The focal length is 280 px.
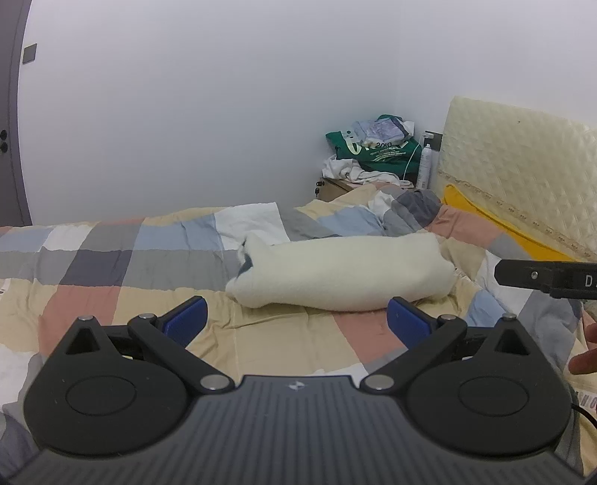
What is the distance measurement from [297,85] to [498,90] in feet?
3.197

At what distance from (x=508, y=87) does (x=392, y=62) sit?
2.314 feet

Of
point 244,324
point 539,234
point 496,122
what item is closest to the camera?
point 244,324

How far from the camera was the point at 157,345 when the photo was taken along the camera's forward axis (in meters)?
0.074

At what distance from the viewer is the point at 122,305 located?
484 mm

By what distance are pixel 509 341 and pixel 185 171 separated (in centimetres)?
136.6

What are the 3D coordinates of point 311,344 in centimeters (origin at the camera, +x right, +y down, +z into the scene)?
(2.1, 17.4, 42.5)

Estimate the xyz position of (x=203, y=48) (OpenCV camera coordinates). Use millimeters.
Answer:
(-436, -852, 1015)

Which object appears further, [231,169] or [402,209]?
[231,169]

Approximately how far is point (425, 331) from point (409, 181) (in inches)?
55.38

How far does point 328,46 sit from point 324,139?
0.514 metres

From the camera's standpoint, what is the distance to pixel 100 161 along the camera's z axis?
1.067 metres

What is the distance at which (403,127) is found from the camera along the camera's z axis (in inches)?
54.78

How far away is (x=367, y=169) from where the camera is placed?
1.390 metres

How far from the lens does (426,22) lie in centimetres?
111.7

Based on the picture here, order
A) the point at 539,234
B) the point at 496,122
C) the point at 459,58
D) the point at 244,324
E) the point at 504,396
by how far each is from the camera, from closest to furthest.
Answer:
the point at 504,396 → the point at 244,324 → the point at 539,234 → the point at 496,122 → the point at 459,58

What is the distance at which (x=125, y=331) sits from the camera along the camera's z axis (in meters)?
0.084

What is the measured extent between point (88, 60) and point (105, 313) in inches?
47.44

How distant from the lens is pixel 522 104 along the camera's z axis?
0.812 metres

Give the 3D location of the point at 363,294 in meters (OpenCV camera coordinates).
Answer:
(0.107, 0.097, 0.446)

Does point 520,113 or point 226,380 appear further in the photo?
point 520,113

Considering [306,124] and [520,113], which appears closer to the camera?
[520,113]

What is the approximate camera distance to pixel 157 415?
0.147ft
